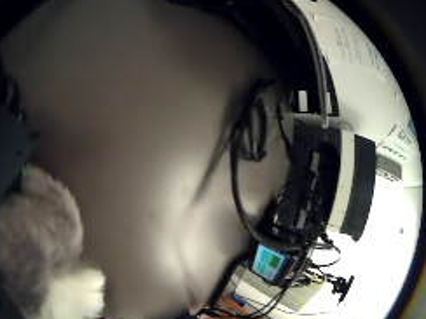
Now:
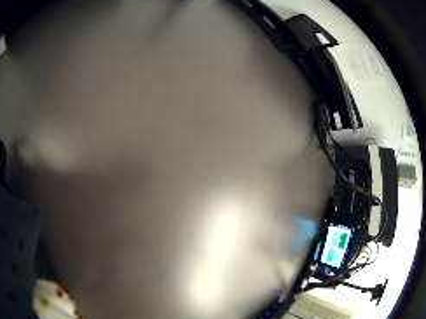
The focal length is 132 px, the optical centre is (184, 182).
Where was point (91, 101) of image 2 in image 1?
out of view
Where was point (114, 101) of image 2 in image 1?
out of view
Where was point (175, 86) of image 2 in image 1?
out of view
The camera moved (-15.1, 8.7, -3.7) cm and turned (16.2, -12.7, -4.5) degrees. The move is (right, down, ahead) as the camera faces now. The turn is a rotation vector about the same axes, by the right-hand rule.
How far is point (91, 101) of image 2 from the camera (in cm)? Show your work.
Same point in image 1: out of view, so can't triangulate
Estimated depth ≈ 4.6 cm
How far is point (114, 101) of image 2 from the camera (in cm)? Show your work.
Same point in image 1: out of view, so can't triangulate
Estimated depth ≈ 4.9 cm
